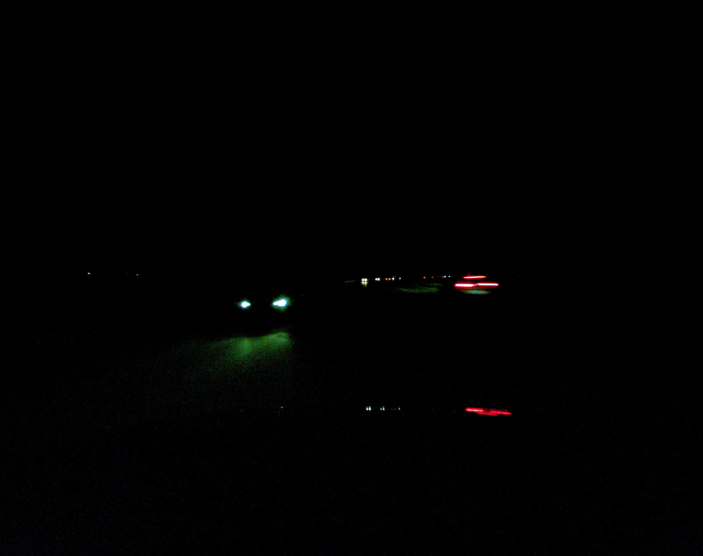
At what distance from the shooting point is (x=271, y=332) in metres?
7.87

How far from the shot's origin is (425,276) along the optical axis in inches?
1324

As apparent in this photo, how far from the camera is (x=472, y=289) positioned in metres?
12.4

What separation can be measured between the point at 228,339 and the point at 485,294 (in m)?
11.1

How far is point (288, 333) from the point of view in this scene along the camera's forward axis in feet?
24.9

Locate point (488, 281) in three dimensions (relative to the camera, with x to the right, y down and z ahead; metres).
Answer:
(6.63, 0.05, 12.05)

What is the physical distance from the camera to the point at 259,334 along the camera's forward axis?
303 inches

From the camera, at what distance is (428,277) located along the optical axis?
3345cm

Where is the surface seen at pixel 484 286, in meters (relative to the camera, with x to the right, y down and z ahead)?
(6.36, 0.27, 11.90)

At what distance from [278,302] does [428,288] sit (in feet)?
63.7

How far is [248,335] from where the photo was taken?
764 centimetres

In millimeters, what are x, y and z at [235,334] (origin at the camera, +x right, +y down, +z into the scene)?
(-3676, 1693, 7739)

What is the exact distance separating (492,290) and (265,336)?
1040 cm

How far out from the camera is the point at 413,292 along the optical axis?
20.5 meters

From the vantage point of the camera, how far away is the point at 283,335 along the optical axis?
24.4 ft
